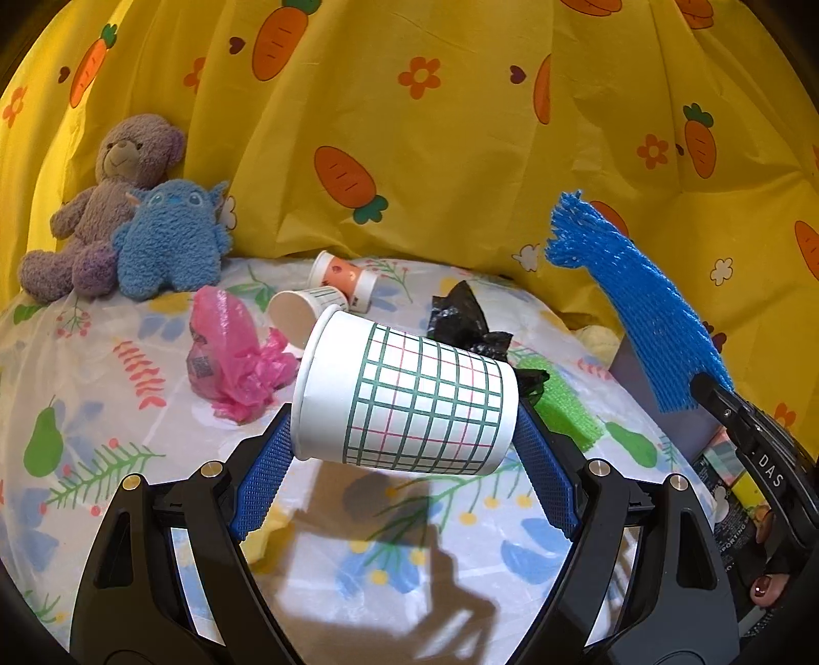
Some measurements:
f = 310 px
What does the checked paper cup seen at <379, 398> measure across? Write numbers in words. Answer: Fifty millimetres.
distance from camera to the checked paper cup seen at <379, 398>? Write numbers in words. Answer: Ninety-six millimetres.
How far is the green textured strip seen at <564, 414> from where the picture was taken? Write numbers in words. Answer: Two hundred sixty-eight millimetres.
